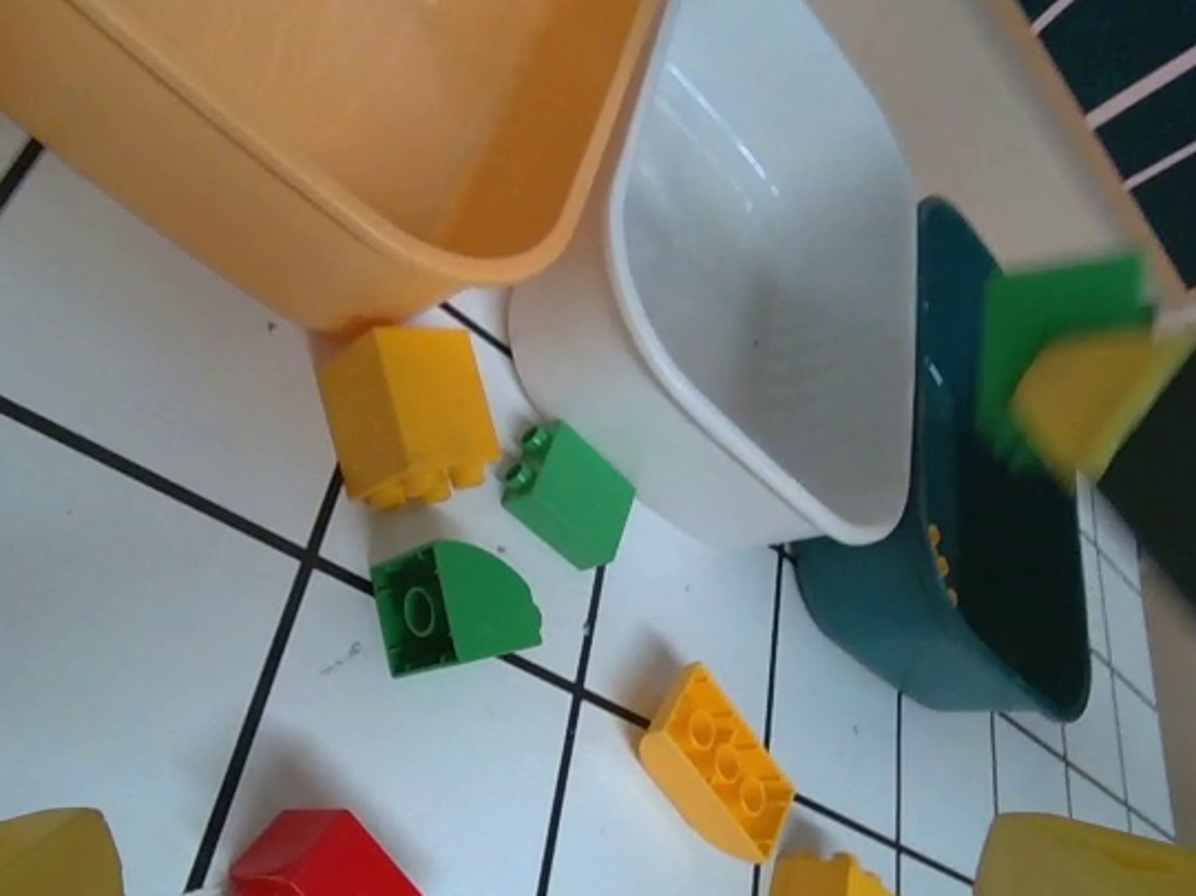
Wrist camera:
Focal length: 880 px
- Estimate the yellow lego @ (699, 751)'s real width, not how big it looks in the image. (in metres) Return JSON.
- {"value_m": 0.036}
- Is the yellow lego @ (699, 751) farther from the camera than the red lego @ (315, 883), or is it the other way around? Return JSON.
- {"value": "yellow lego"}
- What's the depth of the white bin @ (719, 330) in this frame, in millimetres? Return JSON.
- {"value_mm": 385}
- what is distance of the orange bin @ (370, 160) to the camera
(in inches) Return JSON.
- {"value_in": 10.7}
